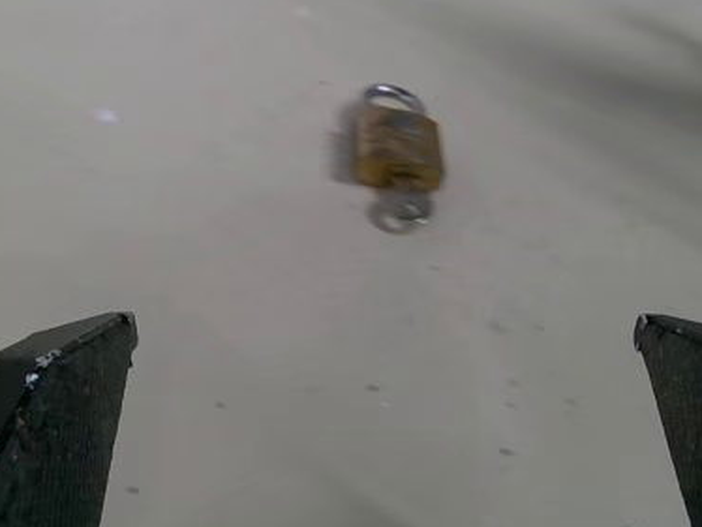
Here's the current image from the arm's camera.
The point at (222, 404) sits 12.6 centimetres from the camera.
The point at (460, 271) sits 17.0 centimetres from the camera.
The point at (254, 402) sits 12.9 centimetres from the camera.
